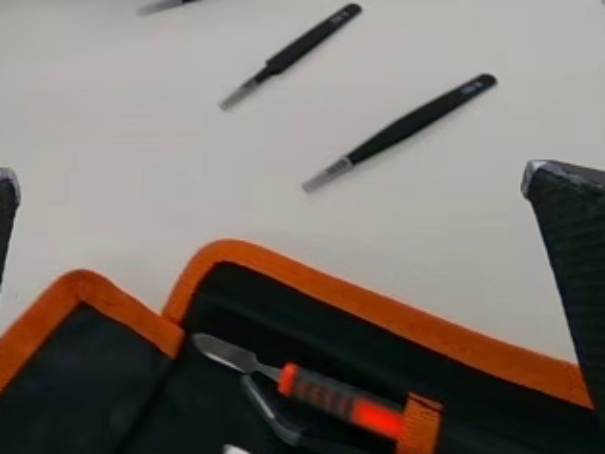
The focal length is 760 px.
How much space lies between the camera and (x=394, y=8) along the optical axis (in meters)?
0.41

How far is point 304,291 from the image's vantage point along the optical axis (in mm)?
259

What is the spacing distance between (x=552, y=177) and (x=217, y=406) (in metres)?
0.17

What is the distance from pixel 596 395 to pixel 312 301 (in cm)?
16.6

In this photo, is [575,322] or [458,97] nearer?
[575,322]

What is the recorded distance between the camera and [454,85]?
36.8cm

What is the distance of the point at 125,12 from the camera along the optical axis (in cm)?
39.2

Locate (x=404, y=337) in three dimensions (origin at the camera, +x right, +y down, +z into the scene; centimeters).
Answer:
(3.1, 3.3, 24.7)

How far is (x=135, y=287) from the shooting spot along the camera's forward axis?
0.937 feet

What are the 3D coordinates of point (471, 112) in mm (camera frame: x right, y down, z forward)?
(76, -53, 356)

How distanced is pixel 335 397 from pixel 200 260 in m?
0.07

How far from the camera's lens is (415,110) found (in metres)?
0.35

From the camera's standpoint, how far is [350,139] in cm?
34.1

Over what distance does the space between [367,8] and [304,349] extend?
21.9 centimetres

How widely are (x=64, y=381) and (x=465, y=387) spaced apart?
121 mm

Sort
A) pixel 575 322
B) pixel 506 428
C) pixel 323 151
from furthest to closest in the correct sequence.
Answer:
pixel 323 151, pixel 506 428, pixel 575 322

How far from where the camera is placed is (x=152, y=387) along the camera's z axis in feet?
0.83

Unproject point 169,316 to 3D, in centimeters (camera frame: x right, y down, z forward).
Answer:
(-4.6, 3.1, 27.0)

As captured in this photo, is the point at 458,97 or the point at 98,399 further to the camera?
the point at 458,97

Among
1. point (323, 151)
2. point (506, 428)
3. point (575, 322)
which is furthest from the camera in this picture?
point (323, 151)

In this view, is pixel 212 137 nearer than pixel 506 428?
No

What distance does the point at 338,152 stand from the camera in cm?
33.5

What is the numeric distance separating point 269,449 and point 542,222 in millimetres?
162
